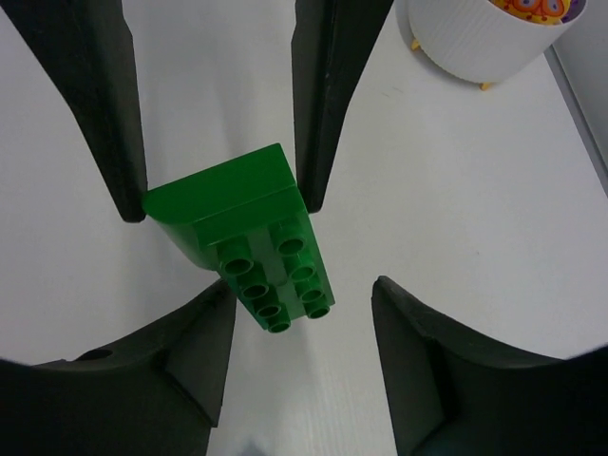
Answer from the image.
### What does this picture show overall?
Dark gripper fingers hold a green studded toy brick over a white surface, with a white container of colourful items at the top right and more dark fingers at the bottom.

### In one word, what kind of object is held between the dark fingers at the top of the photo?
Brick

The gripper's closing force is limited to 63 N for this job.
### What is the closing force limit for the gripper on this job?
The closing force limit is 63 N.

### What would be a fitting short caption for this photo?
Green toy brick above a white surface

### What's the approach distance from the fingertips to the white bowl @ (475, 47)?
273mm.

